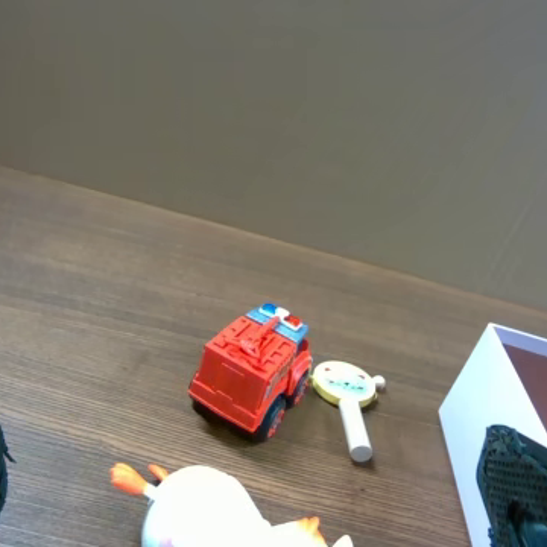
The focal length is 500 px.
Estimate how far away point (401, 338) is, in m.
0.493
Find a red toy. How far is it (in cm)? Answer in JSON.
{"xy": [249, 380], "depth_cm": 29.7}
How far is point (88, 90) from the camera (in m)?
0.574
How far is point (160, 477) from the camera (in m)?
0.284
